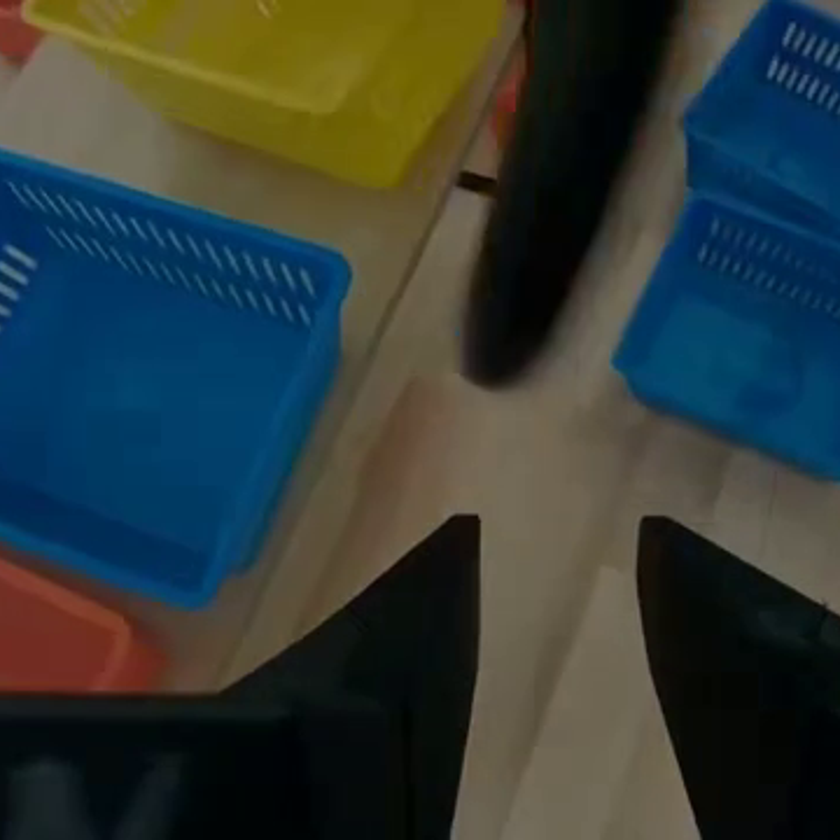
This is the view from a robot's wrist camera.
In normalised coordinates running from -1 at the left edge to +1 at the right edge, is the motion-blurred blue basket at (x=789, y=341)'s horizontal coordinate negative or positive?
Positive.
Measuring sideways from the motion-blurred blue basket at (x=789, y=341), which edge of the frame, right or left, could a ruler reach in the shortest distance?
Right.
